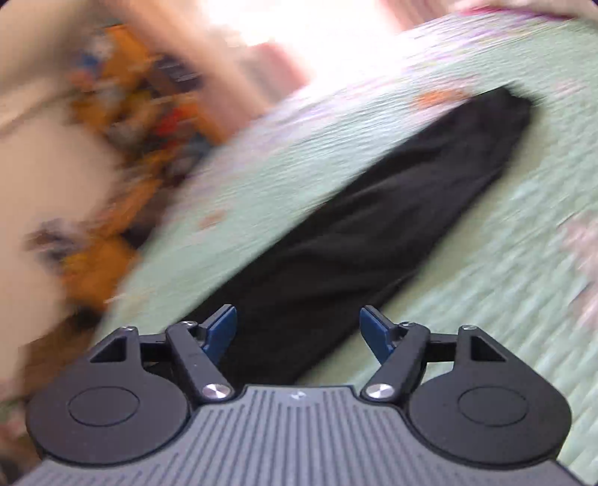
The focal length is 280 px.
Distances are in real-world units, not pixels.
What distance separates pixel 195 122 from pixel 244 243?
1956mm

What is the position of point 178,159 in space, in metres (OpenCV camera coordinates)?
(-1.039, -0.717, 2.178)

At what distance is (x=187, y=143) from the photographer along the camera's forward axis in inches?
82.06

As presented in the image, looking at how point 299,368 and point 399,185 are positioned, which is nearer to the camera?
point 299,368

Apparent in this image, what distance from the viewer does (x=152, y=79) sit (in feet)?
5.569

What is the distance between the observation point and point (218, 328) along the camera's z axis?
10.0cm

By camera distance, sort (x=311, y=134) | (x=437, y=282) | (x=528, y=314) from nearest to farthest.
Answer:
(x=528, y=314) → (x=437, y=282) → (x=311, y=134)

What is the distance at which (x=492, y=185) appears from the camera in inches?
7.55

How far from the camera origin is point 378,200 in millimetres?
270

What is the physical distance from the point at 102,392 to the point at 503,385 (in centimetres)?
9.4

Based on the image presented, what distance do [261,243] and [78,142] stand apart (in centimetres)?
258.1

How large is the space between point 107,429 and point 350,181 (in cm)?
32.4

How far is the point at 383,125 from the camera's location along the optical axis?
392 millimetres

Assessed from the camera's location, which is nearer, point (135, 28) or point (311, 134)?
point (311, 134)

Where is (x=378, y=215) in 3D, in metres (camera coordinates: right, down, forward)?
(0.074, -0.026, 0.257)

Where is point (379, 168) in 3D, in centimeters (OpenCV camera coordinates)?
(9.0, -8.5, 30.3)

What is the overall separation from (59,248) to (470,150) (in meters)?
2.296

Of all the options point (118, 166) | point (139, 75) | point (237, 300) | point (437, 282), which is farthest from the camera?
point (118, 166)

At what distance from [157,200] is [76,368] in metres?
2.399

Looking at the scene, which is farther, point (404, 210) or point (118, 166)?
point (118, 166)

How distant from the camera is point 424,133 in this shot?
0.293 meters

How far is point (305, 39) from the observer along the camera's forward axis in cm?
170.5

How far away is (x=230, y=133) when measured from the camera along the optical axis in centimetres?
209.8
